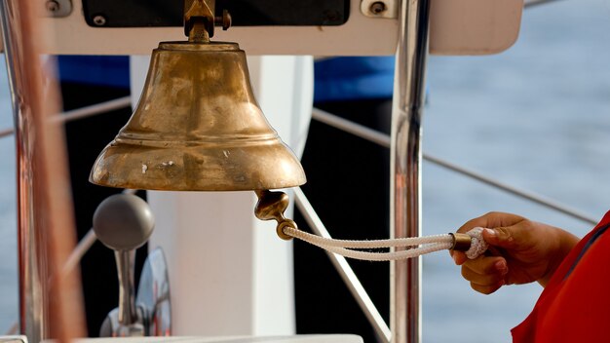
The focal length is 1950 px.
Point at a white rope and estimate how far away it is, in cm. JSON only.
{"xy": [392, 255], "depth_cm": 191.1}
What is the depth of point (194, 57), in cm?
178.5
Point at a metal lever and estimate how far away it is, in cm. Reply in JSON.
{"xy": [124, 240], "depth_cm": 229.3}
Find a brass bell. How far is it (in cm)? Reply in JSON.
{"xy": [197, 128], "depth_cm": 176.9}
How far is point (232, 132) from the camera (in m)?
1.778
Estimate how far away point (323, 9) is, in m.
2.130
